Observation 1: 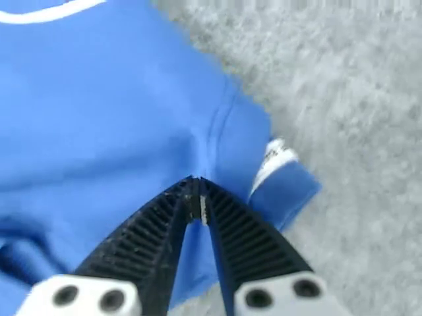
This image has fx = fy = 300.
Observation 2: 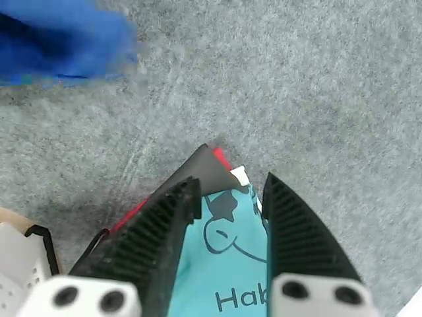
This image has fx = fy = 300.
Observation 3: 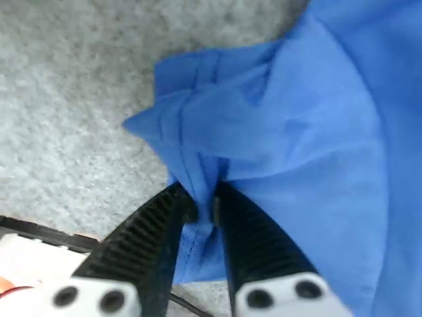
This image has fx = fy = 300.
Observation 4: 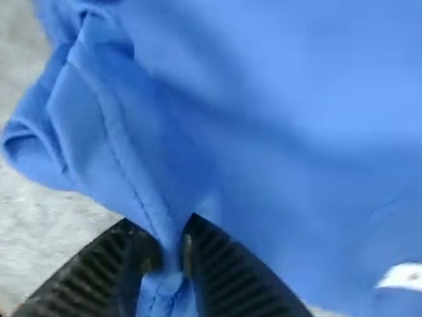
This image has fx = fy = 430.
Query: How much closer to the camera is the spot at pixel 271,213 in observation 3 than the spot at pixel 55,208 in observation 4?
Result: 7.4 cm
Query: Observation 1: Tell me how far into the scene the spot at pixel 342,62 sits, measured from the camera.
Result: 12.5 cm
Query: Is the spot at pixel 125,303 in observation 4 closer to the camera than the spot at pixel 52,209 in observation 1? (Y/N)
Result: Y
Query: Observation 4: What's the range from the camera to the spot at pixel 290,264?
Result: 18.4 cm
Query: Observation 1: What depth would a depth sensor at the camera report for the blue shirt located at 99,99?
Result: 12.7 cm
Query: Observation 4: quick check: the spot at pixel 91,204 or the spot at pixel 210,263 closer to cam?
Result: the spot at pixel 210,263
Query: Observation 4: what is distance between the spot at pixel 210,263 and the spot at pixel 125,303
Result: 2.3 cm
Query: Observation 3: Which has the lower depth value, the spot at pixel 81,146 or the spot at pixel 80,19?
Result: the spot at pixel 80,19
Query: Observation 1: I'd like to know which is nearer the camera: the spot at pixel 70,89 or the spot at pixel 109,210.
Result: the spot at pixel 70,89
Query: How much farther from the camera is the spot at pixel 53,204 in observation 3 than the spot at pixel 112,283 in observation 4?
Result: 4.5 cm
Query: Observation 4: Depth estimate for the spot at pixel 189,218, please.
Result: 13.7 cm
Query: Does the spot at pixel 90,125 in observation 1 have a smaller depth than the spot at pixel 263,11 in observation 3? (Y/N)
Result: N
